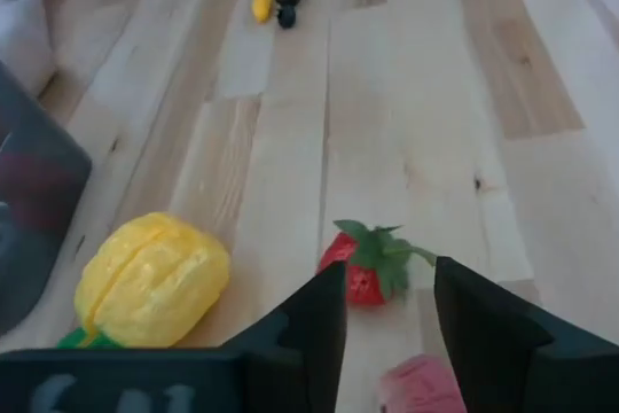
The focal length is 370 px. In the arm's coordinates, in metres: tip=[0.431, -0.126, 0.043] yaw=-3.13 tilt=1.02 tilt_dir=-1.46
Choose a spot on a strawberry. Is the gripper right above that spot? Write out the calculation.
Strawberry: at (375, 252)
Going straight down, the gripper lands at: (399, 328)
Gap right in the image ≈ -0.007 m
Gap up in the image ≈ 0.024 m
Image right, in the arm's axes = (cos(yaw), sin(yaw)) = (cos(-3.13), sin(-3.13)) = (-1.000, -0.012)
Image up, in the arm's axes = (-sin(yaw), cos(yaw)) = (0.012, -1.000)
Move = gap right × image right + gap up × image up = -0.007 × (-1.000, -0.012) + 0.024 × (0.012, -1.000) = (0.007, -0.024) m
Goal = tip + move = (0.431, -0.126) + (0.007, -0.024) = (0.438, -0.150) m
Length of the move = √(0.007² + (-0.024)²) = 0.025 m
Lined up (within 0.02 m)? 0.025 ≥ 0.02, so no
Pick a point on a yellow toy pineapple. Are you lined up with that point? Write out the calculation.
Yellow toy pineapple: at (153, 282)
Going straight down, the gripper lands at: (399, 328)
Gap right in the image ≈ -0.085 m
Gap up in the image ≈ 0.009 m
Image right, in the arm's axes = (cos(yaw), sin(yaw)) = (cos(-3.13), sin(-3.13)) = (-1.000, -0.012)
Image up, in the arm's axes = (-sin(yaw), cos(yaw)) = (0.012, -1.000)
Move = gap right × image right + gap up × image up = -0.085 × (-1.000, -0.012) + 0.009 × (0.012, -1.000) = (0.085, -0.008) m
Goal = tip + move = (0.431, -0.126) + (0.085, -0.008) = (0.516, -0.134) m
Length of the move = √(0.085² + (-0.008)²) = 0.085 m
Lined up (within 0.02 m)? 0.085 ≥ 0.02, so no
